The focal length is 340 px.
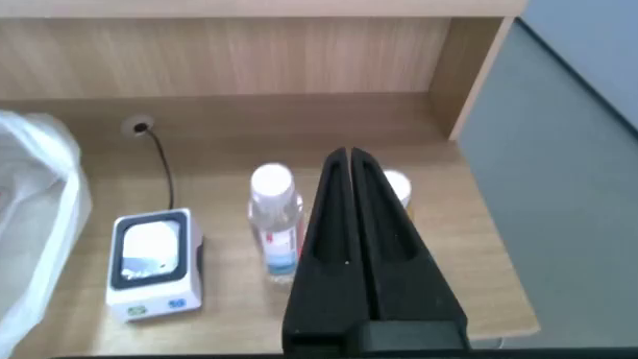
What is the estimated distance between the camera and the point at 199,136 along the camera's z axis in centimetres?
62.0

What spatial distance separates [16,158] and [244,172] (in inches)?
13.81

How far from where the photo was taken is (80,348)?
397 millimetres

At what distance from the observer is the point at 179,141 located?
2.000 feet

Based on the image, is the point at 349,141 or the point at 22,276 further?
the point at 349,141

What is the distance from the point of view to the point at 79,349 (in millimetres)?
396

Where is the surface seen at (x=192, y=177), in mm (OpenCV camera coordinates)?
(-209, -3, 561)

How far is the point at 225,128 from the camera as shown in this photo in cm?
63.5

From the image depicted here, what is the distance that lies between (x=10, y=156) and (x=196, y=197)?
0.294 meters

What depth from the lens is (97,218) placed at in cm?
49.5

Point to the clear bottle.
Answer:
(275, 232)

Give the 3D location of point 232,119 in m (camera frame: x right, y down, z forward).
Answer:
(-0.165, -0.115, 0.652)

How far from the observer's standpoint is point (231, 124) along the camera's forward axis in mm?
644

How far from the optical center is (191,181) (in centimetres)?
55.6

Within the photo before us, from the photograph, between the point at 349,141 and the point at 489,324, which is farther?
the point at 349,141

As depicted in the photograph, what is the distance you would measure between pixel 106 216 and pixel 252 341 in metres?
0.285

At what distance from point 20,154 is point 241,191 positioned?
0.349m
